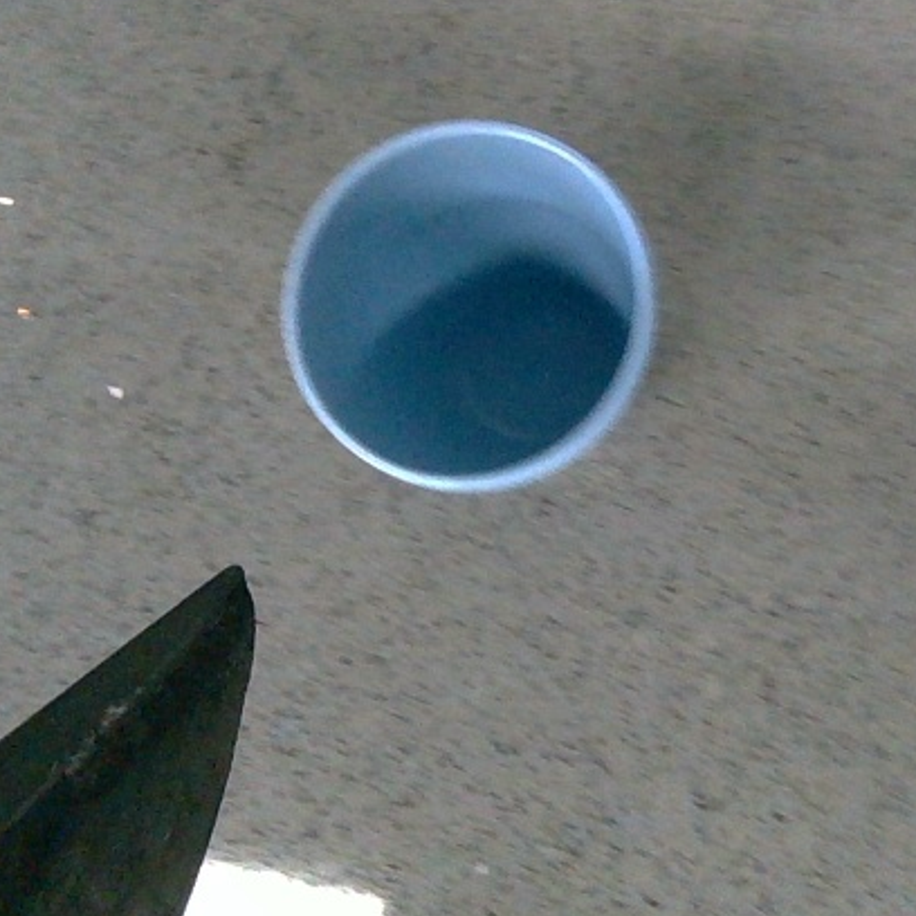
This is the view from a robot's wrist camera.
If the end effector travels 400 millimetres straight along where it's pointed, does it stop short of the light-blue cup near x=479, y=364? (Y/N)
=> N
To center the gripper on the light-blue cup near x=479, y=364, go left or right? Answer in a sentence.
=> To reach the light-blue cup near x=479, y=364, the hand has to go left.
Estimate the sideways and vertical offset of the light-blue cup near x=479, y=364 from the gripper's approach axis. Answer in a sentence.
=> In the gripper's frame, pointing the fingers straight at the light-blue cup near x=479, y=364 calls for a shift of 25 millimetres left and 60 millimetres down.
